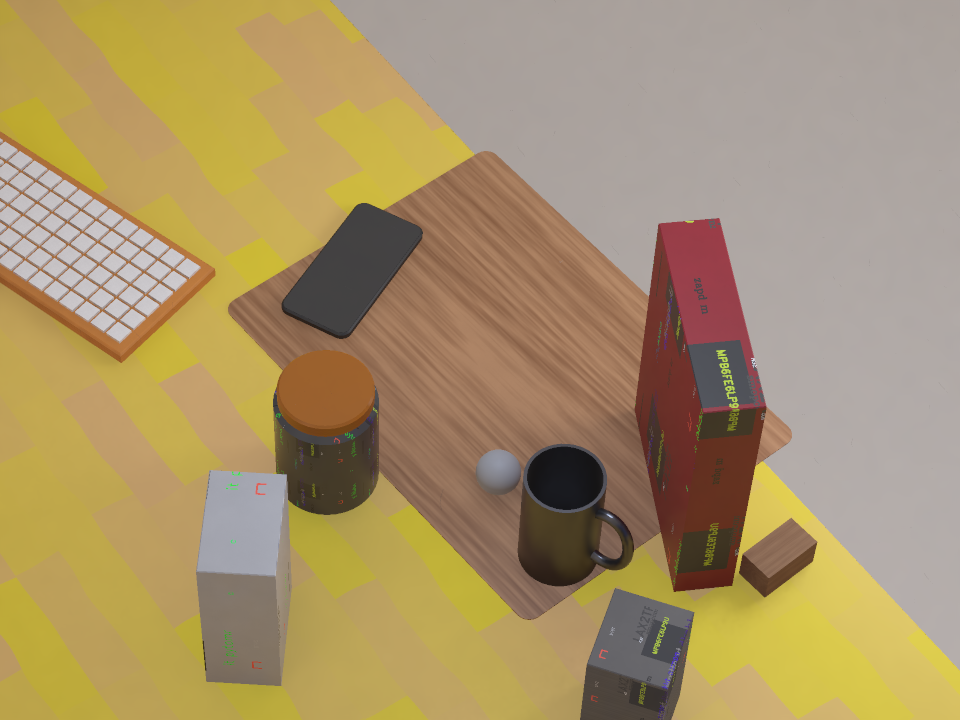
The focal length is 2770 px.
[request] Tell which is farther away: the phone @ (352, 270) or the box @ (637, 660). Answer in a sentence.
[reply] Between the phone @ (352, 270) and the box @ (637, 660), the object deeper in the scene is the phone.
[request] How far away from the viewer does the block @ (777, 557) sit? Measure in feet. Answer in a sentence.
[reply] Along the camera's viewing axis, the block @ (777, 557) is 7.7ft out.
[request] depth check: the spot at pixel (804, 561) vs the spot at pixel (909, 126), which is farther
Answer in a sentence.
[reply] Of the spot at pixel (804, 561) and the spot at pixel (909, 126), the camera is farther from the spot at pixel (909, 126).
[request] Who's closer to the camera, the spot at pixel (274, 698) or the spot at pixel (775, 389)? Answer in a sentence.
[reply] Between the spot at pixel (274, 698) and the spot at pixel (775, 389), the one closer to the camera is the spot at pixel (274, 698).
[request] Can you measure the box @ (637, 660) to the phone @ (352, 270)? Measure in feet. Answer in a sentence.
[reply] As the crow flies, the box @ (637, 660) to the phone @ (352, 270) is 1.8ft.
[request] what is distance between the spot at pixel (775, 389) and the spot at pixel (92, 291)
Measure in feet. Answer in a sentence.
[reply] Going straight from the spot at pixel (775, 389) to the spot at pixel (92, 291) covers 3.3ft.
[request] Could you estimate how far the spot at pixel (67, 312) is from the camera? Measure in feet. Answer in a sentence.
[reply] The spot at pixel (67, 312) has a depth from the camera of 8.2ft.
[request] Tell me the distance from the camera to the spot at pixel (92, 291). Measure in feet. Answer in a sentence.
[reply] The distance between the camera and the spot at pixel (92, 291) comes out to 8.3ft.
